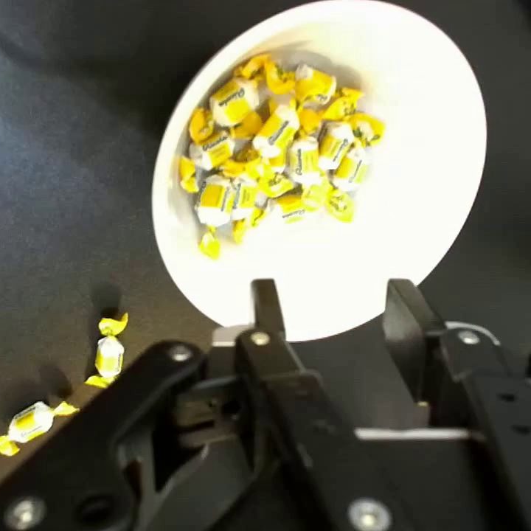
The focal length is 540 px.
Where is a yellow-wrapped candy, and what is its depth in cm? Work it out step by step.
Position in the image: (365, 124)
Edges: (352, 116), (381, 140)
Apparent size = √((381 − 352)² + (140 − 116)²) = 38 px
True size ≈ 2.1 cm
Depth = focal length × true size ÷ apparent size = 540 × 2.1 ÷ 38 = 29.8 cm
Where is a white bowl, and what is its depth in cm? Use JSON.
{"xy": [329, 259], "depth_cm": 31.4}
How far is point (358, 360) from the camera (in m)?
0.43
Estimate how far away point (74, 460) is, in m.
0.09
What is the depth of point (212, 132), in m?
0.28
